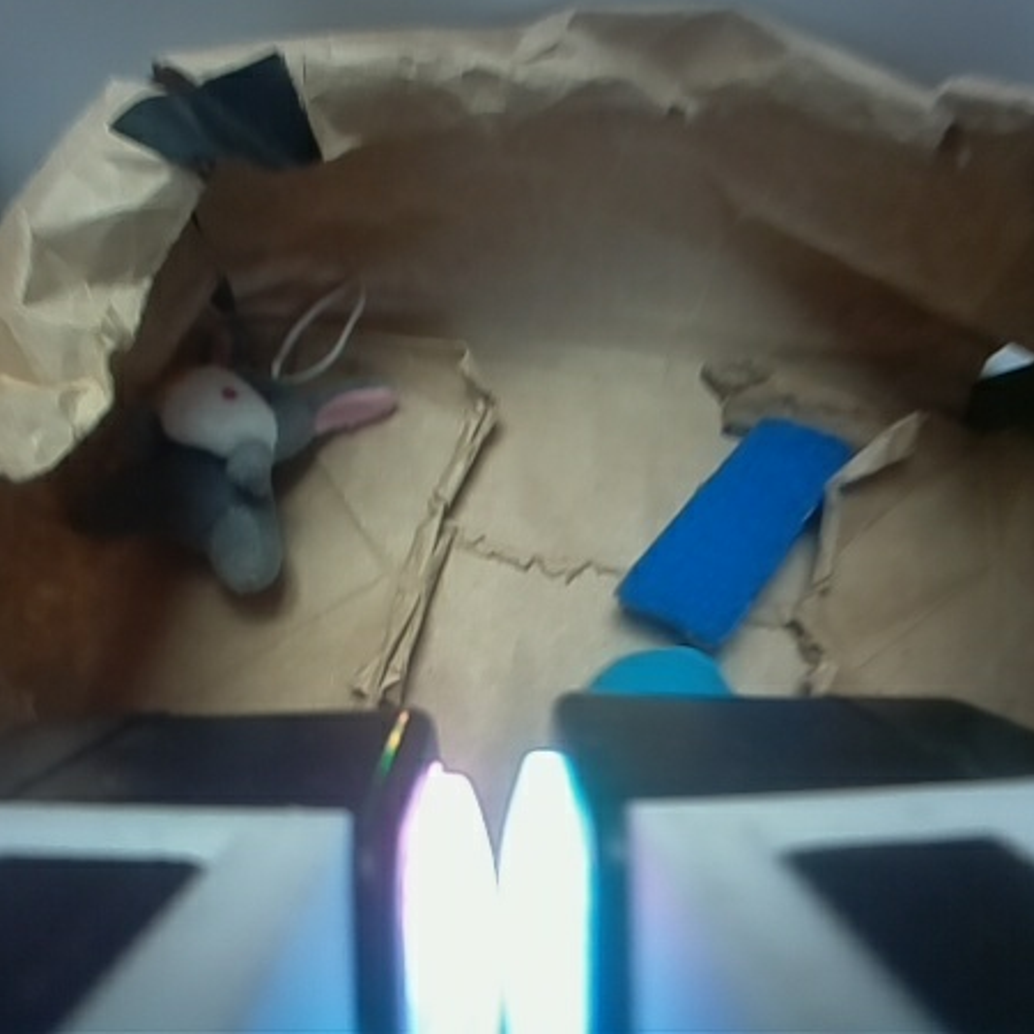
The sponge: how long, in inches? Leave out the unit. 2.7
Set the gripper width for the sponge: how wide is it, in inches? Leave out the unit. 1.1
Could you estimate how far the sponge is from the camera, in inches? Leave out the unit. 7.7
